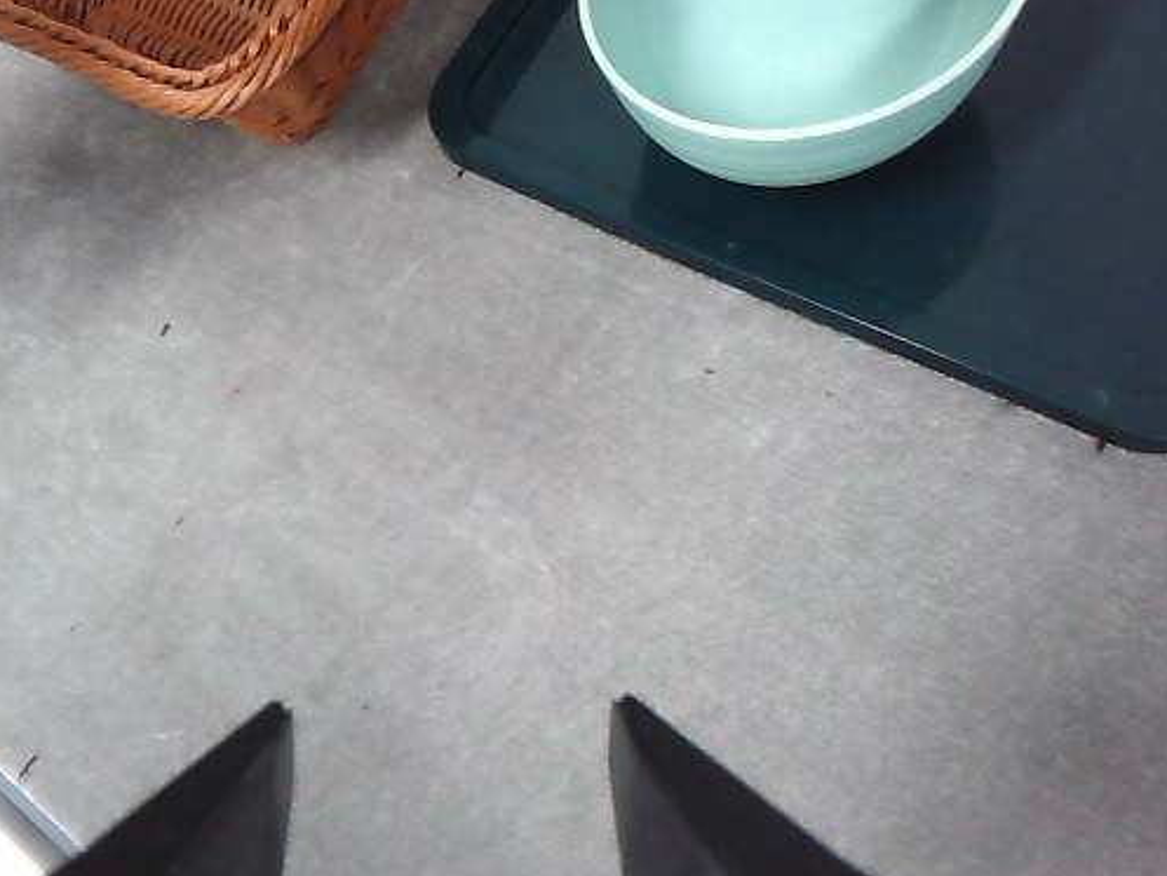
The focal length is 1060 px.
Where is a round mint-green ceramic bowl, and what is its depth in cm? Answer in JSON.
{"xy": [785, 50], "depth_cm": 33.9}
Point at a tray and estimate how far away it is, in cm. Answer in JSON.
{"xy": [1008, 254], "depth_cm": 29.9}
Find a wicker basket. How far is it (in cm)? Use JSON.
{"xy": [170, 38], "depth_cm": 42.8}
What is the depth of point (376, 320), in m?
0.361
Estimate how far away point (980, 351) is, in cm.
29.1
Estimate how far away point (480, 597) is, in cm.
31.5
